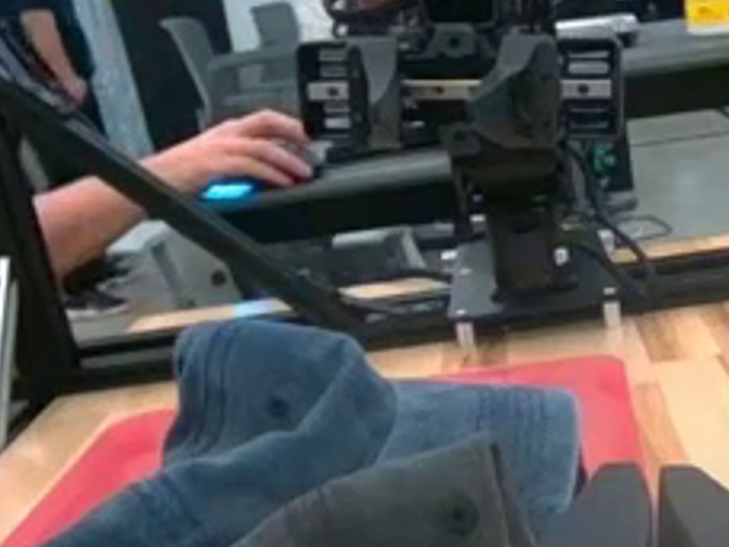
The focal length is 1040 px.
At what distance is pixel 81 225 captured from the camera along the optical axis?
87.0 cm

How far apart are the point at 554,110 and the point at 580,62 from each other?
3.3 cm

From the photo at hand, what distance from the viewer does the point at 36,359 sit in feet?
2.732

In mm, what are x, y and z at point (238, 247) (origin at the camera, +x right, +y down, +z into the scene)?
(-92, -19, 831)

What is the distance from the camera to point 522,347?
718 mm

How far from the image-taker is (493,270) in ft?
2.489

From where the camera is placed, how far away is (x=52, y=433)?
2.464 feet

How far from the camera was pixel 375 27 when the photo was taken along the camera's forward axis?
59.5cm

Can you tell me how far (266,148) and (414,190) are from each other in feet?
0.475

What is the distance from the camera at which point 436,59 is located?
584mm

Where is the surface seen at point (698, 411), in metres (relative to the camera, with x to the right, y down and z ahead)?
(0.190, 0.078, 0.566)

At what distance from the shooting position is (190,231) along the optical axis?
0.834m

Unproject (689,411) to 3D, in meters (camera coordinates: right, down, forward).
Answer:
(0.185, 0.078, 0.568)

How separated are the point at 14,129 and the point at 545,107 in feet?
1.374

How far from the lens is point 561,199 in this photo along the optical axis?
734 millimetres
